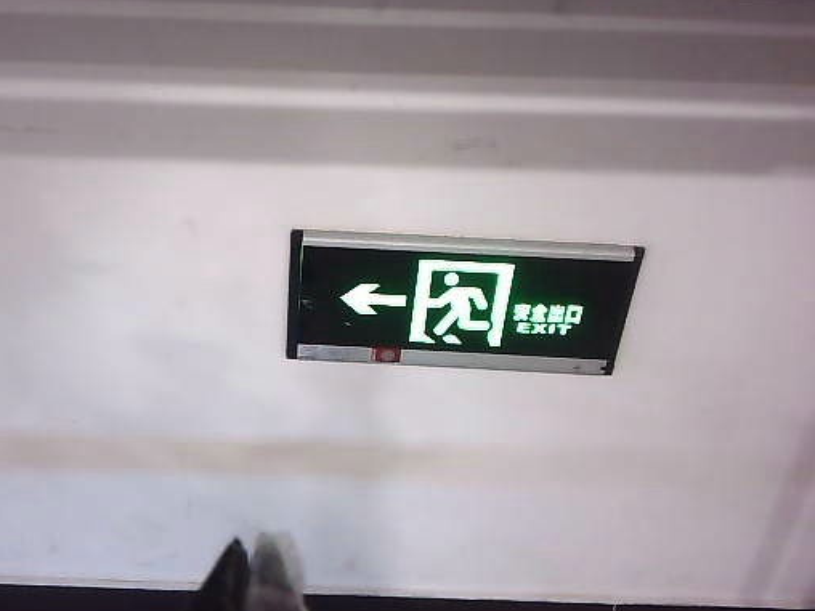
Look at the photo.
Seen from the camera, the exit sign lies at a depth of 84.0 centimetres.
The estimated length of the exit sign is 39.0 centimetres.
